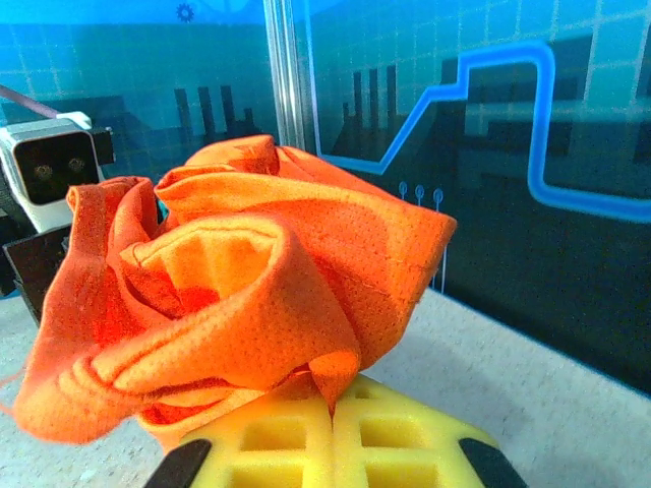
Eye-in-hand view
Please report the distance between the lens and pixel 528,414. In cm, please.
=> 32.4 cm
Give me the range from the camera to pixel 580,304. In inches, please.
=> 15.1 in
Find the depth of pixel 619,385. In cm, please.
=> 34.6 cm
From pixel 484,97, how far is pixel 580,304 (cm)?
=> 23.7 cm
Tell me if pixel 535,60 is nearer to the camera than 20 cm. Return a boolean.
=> false
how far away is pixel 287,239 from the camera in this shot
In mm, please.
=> 75 mm
